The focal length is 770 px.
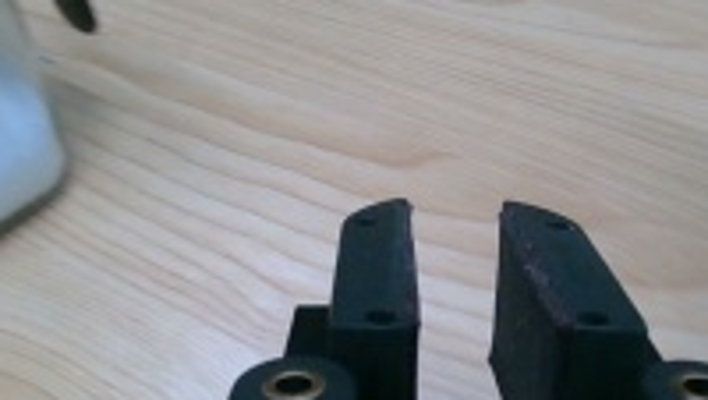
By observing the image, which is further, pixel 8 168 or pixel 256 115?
pixel 256 115

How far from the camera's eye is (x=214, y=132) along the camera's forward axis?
0.23 m

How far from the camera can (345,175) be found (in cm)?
21.7

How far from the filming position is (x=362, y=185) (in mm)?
214

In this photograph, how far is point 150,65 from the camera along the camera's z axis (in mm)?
259

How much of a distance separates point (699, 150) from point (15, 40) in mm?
186

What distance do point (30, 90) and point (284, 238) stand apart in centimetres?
7.3

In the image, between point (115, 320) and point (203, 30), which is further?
point (203, 30)

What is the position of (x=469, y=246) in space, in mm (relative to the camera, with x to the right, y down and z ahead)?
(30, 12, 195)

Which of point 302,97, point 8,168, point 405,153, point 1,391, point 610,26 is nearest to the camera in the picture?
point 1,391

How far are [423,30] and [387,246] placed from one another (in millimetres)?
193

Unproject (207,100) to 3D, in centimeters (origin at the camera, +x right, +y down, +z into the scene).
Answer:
(-4.5, -3.1, 24.4)

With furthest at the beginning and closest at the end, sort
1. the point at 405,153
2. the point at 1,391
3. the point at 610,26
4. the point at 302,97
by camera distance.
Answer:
the point at 610,26, the point at 302,97, the point at 405,153, the point at 1,391

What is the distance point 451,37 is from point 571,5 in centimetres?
5.1

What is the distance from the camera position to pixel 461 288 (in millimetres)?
185

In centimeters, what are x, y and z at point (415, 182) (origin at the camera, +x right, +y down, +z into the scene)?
(1.7, -0.5, 21.4)

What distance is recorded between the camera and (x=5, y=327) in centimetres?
18.0

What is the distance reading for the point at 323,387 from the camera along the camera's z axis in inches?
2.73

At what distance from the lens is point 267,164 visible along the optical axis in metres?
0.22

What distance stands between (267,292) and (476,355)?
0.171 ft

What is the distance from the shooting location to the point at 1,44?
0.19 m

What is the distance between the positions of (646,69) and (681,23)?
3.5 cm

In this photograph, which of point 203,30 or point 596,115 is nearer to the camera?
point 596,115
